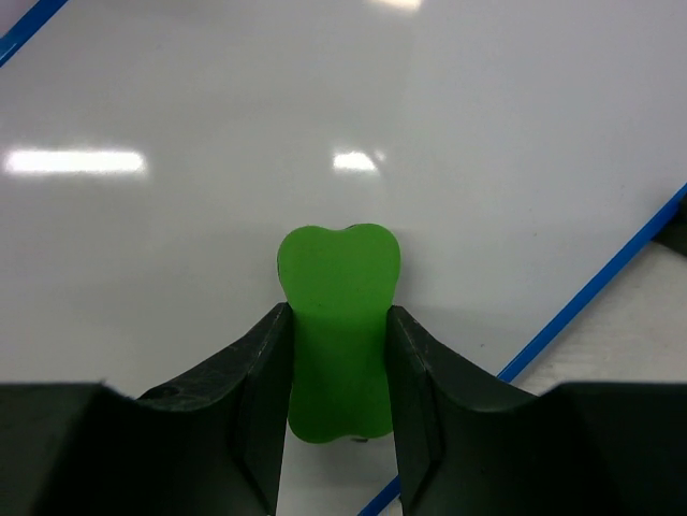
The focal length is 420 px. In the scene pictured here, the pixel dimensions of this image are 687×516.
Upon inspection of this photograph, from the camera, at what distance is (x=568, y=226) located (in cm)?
16.2

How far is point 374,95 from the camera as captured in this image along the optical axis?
15.4 centimetres

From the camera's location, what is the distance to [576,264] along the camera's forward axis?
0.164 meters

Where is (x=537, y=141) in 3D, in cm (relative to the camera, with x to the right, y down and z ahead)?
(7.4, -4.4, 15.9)

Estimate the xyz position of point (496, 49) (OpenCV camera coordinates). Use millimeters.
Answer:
(57, -76, 155)

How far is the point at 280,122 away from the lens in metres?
0.154

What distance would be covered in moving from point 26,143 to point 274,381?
0.446ft

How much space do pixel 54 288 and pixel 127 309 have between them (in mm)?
29

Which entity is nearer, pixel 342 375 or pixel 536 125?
pixel 342 375

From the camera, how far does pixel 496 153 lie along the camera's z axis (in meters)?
0.159

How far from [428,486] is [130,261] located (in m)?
0.134

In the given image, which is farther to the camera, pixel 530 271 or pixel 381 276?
pixel 530 271

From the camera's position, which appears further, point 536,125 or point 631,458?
point 536,125

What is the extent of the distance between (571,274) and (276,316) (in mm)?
115

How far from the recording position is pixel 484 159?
0.522 feet

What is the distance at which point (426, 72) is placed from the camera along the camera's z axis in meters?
0.154

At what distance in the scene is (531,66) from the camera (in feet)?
0.514

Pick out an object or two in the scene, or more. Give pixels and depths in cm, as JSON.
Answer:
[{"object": "green bone-shaped eraser", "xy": [340, 263], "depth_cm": 13.4}]
